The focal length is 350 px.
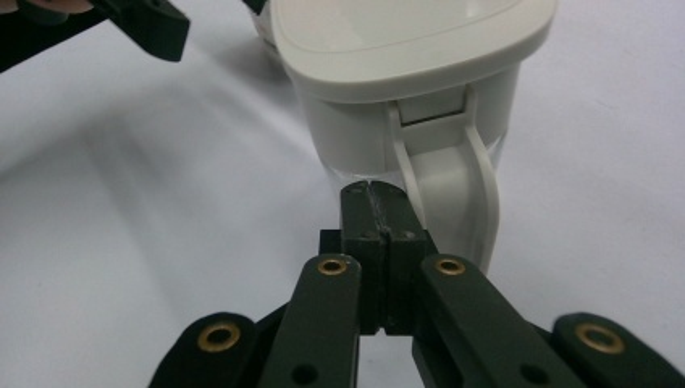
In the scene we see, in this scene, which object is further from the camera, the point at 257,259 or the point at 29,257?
the point at 29,257

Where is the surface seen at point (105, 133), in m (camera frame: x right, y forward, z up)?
(-0.190, 0.282, 0.050)

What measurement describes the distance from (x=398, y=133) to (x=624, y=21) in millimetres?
243

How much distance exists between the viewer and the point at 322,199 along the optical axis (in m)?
0.199

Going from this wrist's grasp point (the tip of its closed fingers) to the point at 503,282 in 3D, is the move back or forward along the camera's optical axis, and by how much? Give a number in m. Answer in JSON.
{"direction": "forward", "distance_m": 0.041}

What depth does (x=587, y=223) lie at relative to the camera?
16.1 cm

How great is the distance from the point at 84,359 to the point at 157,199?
0.096 metres

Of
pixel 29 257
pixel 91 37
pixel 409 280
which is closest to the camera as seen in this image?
pixel 409 280

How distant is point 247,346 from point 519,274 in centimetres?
13.7

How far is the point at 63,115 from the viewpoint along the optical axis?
311mm

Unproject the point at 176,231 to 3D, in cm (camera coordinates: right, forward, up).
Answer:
(-9.7, 20.7, -2.2)

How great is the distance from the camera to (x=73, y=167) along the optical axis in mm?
264

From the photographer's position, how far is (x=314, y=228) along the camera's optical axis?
188 mm

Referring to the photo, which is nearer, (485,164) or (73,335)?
(485,164)

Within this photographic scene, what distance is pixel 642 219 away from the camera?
0.157m

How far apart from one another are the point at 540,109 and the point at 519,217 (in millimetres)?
78

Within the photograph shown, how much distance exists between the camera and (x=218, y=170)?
230 mm

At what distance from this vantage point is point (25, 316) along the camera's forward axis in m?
0.195

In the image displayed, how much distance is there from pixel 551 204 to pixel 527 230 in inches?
0.78

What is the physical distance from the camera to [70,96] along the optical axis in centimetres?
32.9

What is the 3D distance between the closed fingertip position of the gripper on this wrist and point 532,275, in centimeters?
8.9

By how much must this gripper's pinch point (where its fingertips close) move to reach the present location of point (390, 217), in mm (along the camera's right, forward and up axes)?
(3, -24, 3)

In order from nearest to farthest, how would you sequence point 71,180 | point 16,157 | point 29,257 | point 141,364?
point 141,364, point 29,257, point 71,180, point 16,157

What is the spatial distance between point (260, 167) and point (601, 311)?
188 millimetres

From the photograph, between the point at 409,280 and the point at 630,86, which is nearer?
the point at 409,280

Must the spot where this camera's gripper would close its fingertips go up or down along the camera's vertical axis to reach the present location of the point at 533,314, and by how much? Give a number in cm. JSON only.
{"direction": "down", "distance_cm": 4.1}

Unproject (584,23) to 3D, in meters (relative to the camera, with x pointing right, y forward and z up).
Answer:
(0.170, 0.243, 0.120)
